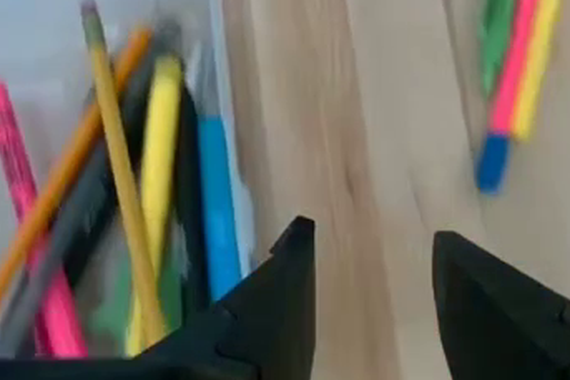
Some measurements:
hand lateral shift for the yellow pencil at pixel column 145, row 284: 8.1 centimeters to the left.
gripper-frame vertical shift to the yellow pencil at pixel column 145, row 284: 5.6 centimeters down.
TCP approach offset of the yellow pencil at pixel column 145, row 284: 7.9 centimeters.
